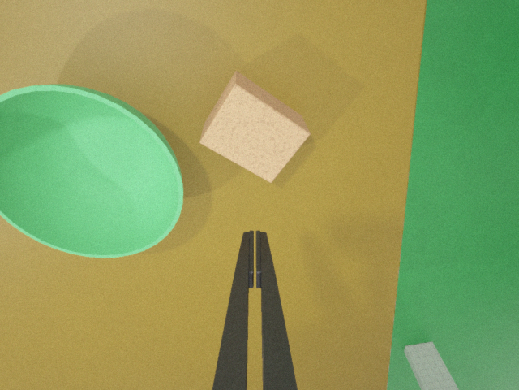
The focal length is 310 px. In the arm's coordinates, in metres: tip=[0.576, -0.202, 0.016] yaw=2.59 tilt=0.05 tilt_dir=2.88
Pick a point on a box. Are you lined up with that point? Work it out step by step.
Box: at (254, 128)
Spot straight below the gripper: (248, 134)
Offset right in the image ≈ 0.004 m
Offset up in the image ≈ 0.005 m
Image right, in the arm's axes = (cos(yaw), sin(yaw)) = (cos(2.59), sin(2.59)) = (-0.852, 0.524)
Image up, in the arm's axes = (-sin(yaw), cos(yaw)) = (-0.524, -0.852)
Move = offset right * image right + offset up * image up = 0.004 * (-0.852, 0.524) + 0.005 * (-0.524, -0.852) = (-0.006, -0.002) m
New position = tip + move = (0.576, -0.202) + (-0.006, -0.002) = (0.570, -0.204) m
Distance to move = sqrt((-0.006)^2 + (-0.002)^2) = 0.006 m
Lined up (within 0.02 m)? 0.006 < 0.02, so yes
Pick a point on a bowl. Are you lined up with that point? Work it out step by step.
Bowl: at (85, 171)
Spot straight below the gripper: (248, 134)
Offset right in the image ≈ -0.137 m
Offset up in the image ≈ -0.045 m
Image right, in the arm's axes = (cos(yaw), sin(yaw)) = (cos(2.59), sin(2.59)) = (-0.852, 0.524)
Image up, in the arm's axes = (-sin(yaw), cos(yaw)) = (-0.524, -0.852)
Move = offset right * image right + offset up * image up = -0.137 * (-0.852, 0.524) + (-0.045) * (-0.524, -0.852) = (0.140, -0.033) m
New position = tip + move = (0.576, -0.202) + (0.140, -0.033) = (0.716, -0.235) m
Distance to move = sqrt(0.140^2 + (-0.033)^2) = 0.144 m
Lined up (within 0.02 m)? 0.144 >= 0.02, so no
